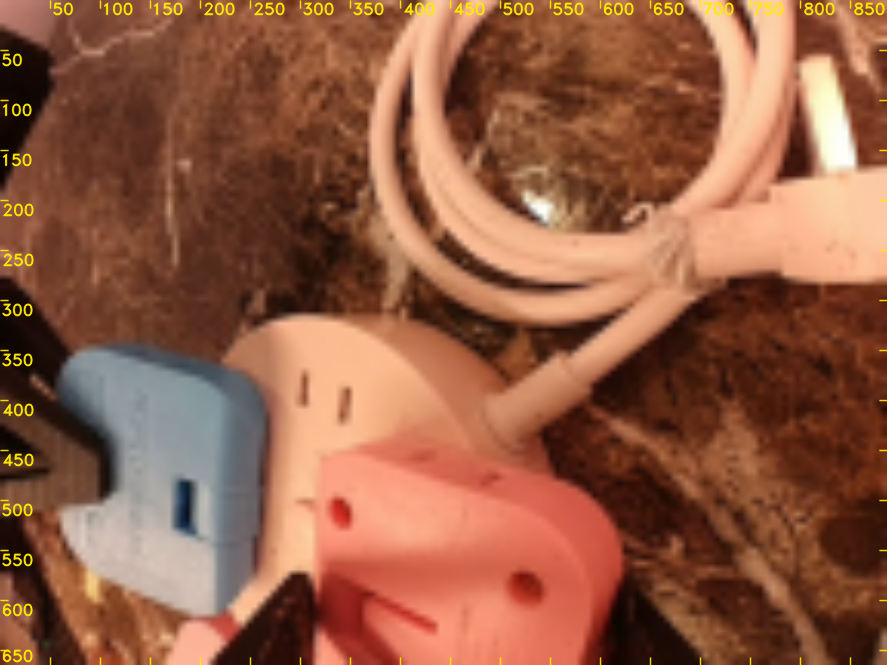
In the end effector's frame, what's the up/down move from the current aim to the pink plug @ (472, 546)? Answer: 2.4 centimetres up
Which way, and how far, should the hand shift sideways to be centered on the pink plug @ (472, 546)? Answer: 0.2 centimetres right
